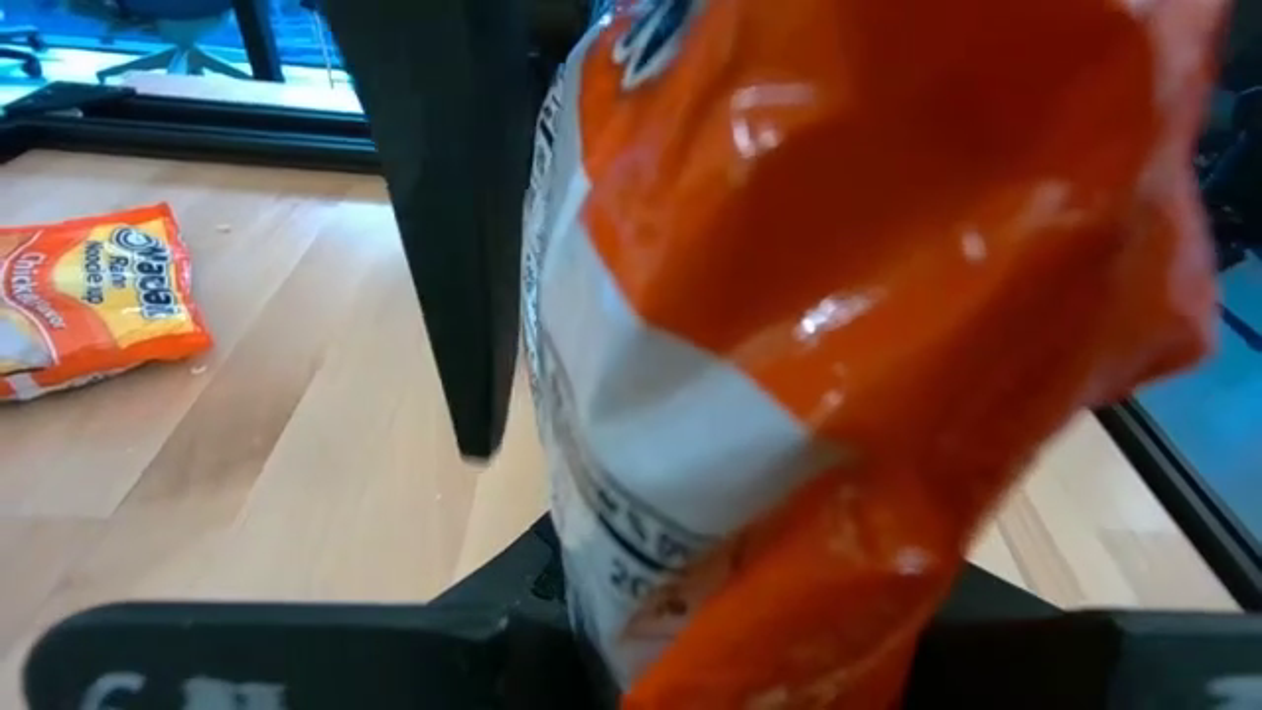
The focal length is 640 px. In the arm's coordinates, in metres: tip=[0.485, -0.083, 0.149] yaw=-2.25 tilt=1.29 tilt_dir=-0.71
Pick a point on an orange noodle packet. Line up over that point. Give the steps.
Orange noodle packet: at (866, 355)
Spot straight below the gripper: below the image
Offset right in the image ~ 0.002 m
Offset up in the image ~ -0.038 m, after correcting for the viewing angle (in raw pixels, the point is above the landing spot)
Image right, in the arm's axes = (cos(yaw), sin(yaw)) = (cos(-2.25), sin(-2.25)) = (-0.628, -0.778)
Image up, in the arm's axes = (-sin(yaw), cos(yaw)) = (0.778, -0.628)
Move = offset right * image right + offset up * image up = 0.002 * (-0.628, -0.778) + (-0.038) * (0.778, -0.628) = (-0.031, 0.022) m
Target = tip + move = (0.485, -0.083) + (-0.031, 0.022) = (0.454, -0.061) m
Distance to move = sqrt((-0.031)**2 + 0.022**2) = 0.038 m
Lined up before the move (within 0.02 m)? 0.038 >= 0.02, so no
